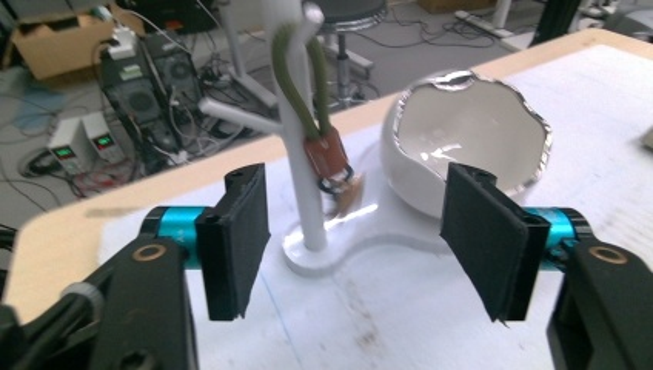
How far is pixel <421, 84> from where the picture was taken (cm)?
About 28.8 cm
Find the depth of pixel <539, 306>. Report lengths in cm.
About 25.7 cm
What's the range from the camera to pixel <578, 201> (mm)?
About 327 mm
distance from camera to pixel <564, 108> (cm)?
About 43.7 cm
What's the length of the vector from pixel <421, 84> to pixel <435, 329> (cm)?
About 19.9 cm
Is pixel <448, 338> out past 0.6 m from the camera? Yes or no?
No
